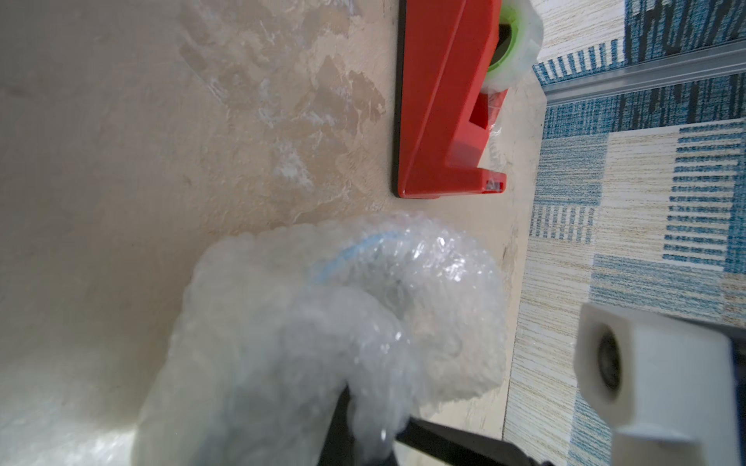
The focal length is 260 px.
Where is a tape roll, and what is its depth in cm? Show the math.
Pixel: (522, 26)
Edges: (498, 44), (538, 53)
Size in the image = √((538 − 498)² + (53 − 44)²) = 41 px
True size ≈ 2.4 cm
Distance = focal length × true size / size in the image = 260 × 2.4 / 41 = 15.2 cm
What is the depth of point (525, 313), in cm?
59.5
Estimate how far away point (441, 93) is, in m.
0.166
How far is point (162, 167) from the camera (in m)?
0.101
